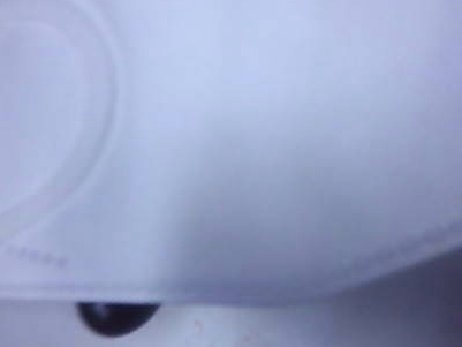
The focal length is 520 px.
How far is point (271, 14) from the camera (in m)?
0.113
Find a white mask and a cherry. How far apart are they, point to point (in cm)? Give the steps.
White mask: pixel (252, 111), depth ≈ 11.7 cm
Cherry: pixel (116, 316), depth ≈ 11.0 cm
Gap across the image ≈ 5.2 cm
Depth gap = 11.7 - 11.0 = 0.7 cm
Straight-line distance = √(gap across the image² + depth gap²) = √(5.2² + 0.7²) = 5.2 cm
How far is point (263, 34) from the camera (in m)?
0.114
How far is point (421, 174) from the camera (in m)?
0.111
